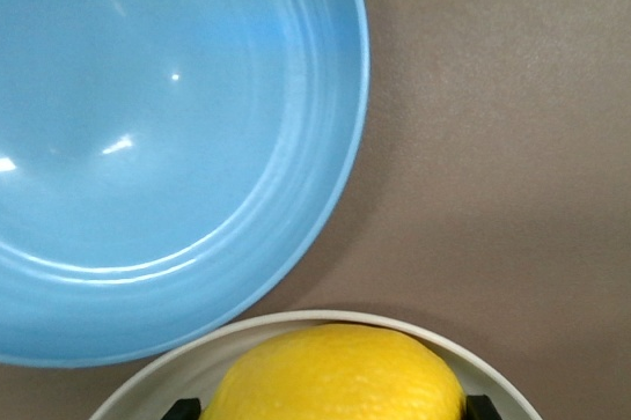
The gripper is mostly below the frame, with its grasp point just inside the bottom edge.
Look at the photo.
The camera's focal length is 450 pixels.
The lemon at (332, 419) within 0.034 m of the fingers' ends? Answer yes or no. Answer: No
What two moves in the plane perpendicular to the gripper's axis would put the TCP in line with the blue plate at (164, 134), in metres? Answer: Left 0.062 m; up 0.098 m
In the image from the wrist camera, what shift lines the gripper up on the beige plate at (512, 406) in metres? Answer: Right 0.065 m; down 0.002 m
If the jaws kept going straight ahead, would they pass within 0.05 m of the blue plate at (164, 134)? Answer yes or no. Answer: No
